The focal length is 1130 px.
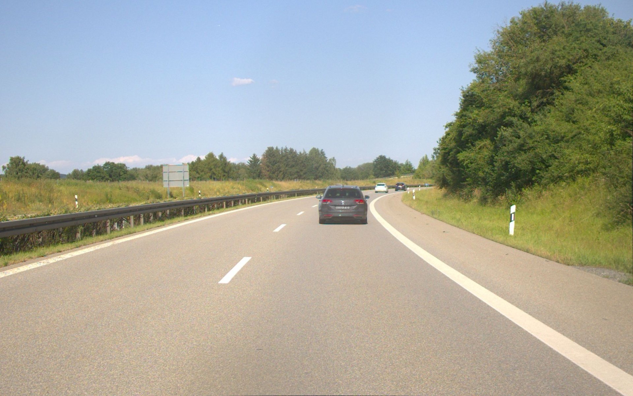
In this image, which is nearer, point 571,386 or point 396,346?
point 571,386

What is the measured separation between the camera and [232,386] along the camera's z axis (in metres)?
8.40

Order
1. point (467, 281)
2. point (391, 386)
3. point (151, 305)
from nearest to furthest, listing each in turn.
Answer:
point (391, 386) < point (151, 305) < point (467, 281)

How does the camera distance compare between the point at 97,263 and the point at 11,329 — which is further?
the point at 97,263

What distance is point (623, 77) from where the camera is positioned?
4471cm

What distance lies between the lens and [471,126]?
249 feet

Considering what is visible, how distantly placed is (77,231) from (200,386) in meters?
20.4

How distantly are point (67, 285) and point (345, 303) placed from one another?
4446mm

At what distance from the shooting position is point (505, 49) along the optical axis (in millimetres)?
75831

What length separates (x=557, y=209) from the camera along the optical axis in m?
44.7

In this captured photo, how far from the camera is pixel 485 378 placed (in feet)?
29.1

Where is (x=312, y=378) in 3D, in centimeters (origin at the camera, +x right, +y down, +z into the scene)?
(-2, 142, 876)

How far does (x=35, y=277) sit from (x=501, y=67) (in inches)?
2336

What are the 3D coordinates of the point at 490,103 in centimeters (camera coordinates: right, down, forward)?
(1074, -547, 6905)

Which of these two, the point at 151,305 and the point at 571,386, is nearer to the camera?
the point at 571,386

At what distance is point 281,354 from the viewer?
9.99 m

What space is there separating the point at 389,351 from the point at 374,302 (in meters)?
4.20

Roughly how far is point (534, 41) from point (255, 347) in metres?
60.0

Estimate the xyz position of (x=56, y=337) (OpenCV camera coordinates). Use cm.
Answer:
(-248, 137, 1085)

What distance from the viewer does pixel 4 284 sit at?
16248 mm

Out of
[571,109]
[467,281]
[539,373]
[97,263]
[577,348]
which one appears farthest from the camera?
[571,109]

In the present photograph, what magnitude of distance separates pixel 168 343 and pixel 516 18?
2303 inches

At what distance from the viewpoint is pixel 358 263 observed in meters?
21.0
